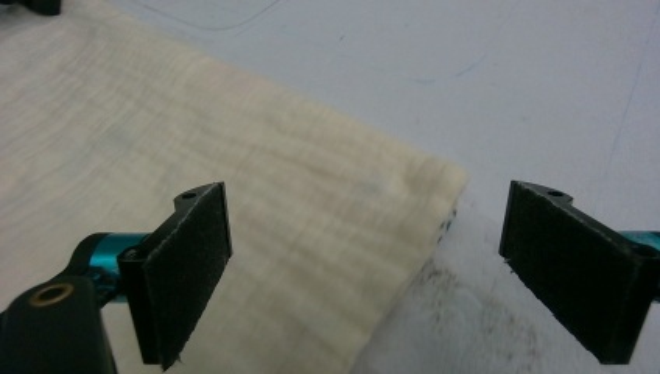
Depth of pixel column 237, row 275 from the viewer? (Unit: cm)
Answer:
12.6 centimetres
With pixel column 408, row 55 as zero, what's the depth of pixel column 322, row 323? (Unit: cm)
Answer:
-7.2 centimetres
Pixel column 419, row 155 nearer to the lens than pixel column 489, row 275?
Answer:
no
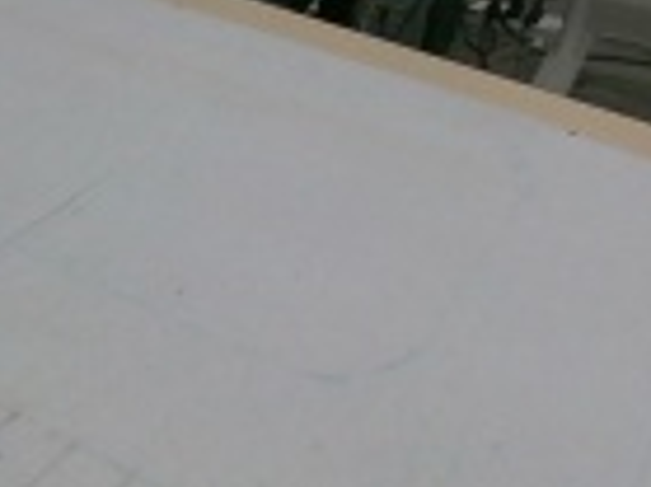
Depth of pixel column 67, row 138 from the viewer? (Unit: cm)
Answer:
38.8 centimetres
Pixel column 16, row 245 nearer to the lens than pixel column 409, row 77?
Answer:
yes
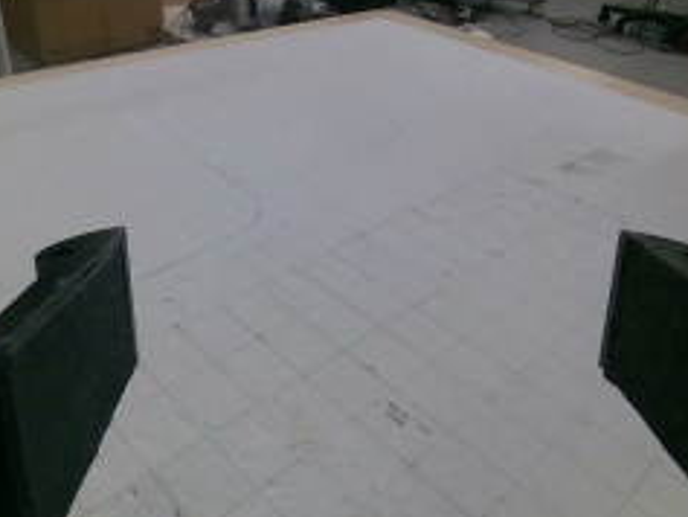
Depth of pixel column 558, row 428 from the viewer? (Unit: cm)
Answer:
20.8 centimetres
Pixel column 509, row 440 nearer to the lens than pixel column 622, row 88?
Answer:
yes
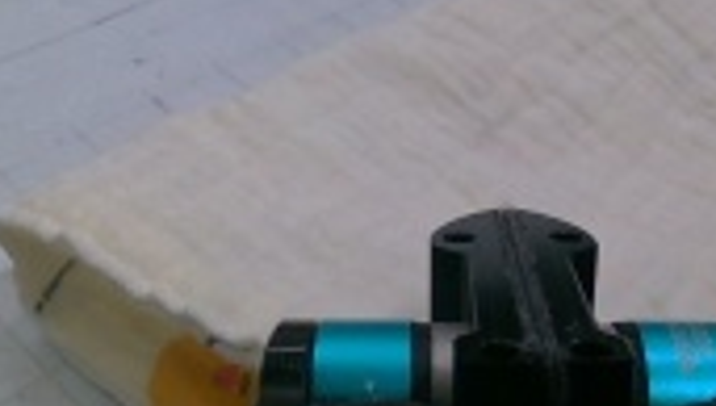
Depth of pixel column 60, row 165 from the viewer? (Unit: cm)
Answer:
19.8 centimetres
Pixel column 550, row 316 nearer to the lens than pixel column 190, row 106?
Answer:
yes
